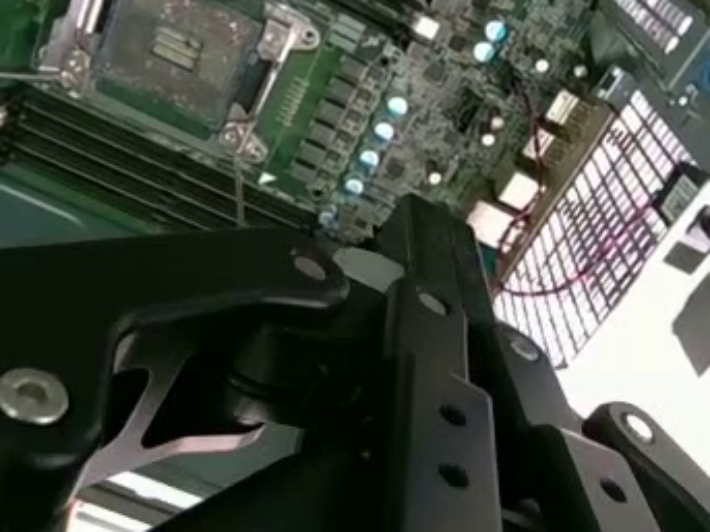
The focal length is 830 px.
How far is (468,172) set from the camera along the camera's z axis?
364 mm

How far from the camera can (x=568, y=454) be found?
95mm

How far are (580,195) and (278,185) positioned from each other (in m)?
0.13

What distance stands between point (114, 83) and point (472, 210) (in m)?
0.16

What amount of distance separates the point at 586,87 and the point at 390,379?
0.27m

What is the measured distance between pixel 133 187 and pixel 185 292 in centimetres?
29.2

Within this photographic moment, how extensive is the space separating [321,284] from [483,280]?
0.04m

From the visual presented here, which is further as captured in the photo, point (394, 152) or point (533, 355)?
point (394, 152)

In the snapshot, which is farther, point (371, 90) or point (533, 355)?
point (371, 90)

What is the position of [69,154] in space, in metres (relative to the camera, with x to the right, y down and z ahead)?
(-0.126, -0.049, 0.367)

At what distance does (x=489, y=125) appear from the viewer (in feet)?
1.14

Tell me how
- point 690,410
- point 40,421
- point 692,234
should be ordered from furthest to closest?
point 690,410 → point 692,234 → point 40,421

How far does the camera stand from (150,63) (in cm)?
34.5

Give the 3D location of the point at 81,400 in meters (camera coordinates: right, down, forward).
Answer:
(-0.025, 0.012, 0.075)

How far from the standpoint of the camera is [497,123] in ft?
1.12

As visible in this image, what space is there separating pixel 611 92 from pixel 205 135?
0.556ft

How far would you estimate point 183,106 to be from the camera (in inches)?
13.92

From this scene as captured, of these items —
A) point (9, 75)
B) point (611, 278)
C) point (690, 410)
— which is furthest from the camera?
point (690, 410)

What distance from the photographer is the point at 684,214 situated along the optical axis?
208mm

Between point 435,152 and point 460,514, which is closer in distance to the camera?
point 460,514

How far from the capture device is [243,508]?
76 mm

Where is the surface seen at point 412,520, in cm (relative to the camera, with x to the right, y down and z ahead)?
(0.5, 2.3, 7.2)

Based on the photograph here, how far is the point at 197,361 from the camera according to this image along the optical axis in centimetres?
10.5
